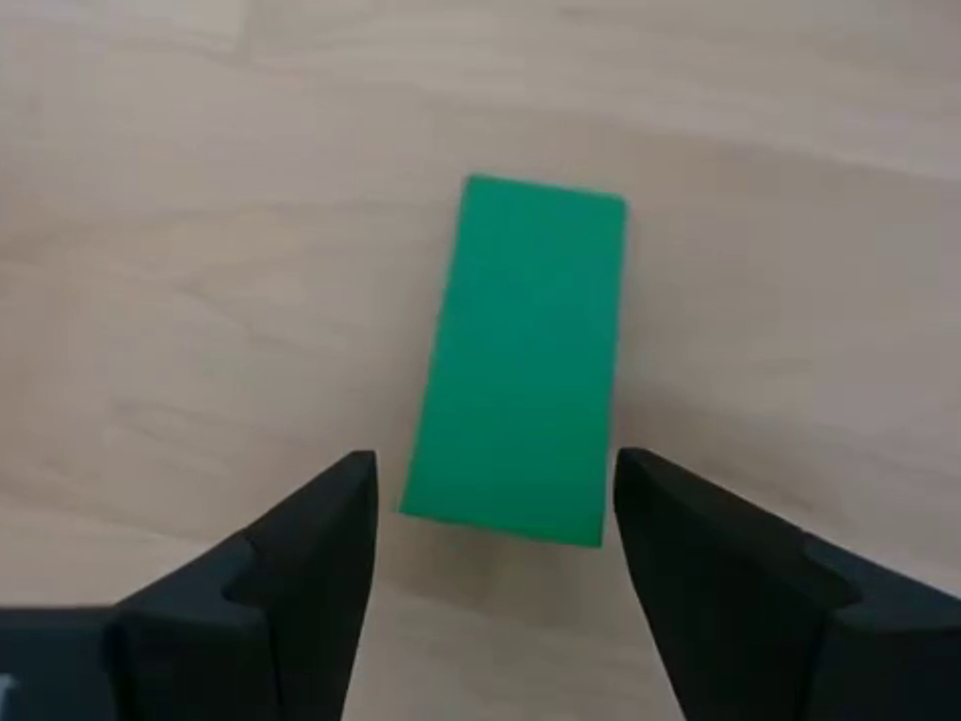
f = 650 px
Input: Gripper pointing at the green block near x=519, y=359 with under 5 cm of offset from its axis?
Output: yes
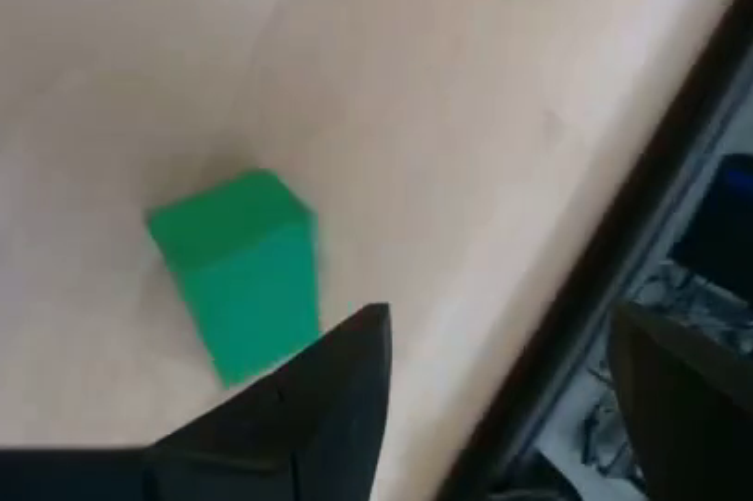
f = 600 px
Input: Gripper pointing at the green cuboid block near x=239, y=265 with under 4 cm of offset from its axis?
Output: no
